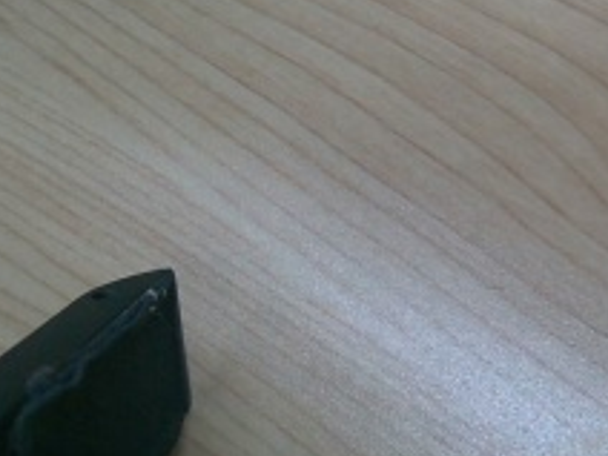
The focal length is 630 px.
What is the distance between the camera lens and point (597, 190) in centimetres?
10.7

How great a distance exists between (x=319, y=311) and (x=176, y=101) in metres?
0.056

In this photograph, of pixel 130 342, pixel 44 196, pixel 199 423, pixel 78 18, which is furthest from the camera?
pixel 78 18

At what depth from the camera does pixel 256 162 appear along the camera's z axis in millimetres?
123

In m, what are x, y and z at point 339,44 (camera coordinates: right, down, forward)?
(0.008, -0.039, 0.135)

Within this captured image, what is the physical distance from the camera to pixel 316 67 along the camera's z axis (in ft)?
0.436

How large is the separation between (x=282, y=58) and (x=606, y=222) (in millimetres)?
74

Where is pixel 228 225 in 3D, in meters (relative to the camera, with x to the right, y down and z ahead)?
(-0.013, 0.000, 0.117)

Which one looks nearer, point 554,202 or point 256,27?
point 554,202

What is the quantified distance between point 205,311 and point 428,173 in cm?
4.7

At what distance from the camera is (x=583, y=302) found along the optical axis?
0.098 metres

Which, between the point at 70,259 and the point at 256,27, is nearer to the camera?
the point at 70,259

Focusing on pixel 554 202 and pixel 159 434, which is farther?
pixel 554 202

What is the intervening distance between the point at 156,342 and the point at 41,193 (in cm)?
6.0

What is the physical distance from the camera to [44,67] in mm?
144

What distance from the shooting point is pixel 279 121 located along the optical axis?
12.7cm

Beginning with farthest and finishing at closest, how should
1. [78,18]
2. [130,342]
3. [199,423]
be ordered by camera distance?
[78,18], [199,423], [130,342]

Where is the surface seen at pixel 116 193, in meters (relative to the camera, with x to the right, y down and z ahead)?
(-0.034, -0.006, 0.125)

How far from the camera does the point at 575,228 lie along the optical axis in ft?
0.343

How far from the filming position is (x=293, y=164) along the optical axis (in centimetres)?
12.1

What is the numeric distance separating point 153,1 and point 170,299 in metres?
0.091

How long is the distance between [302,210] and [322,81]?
3.1cm

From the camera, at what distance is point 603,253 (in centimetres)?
10.1
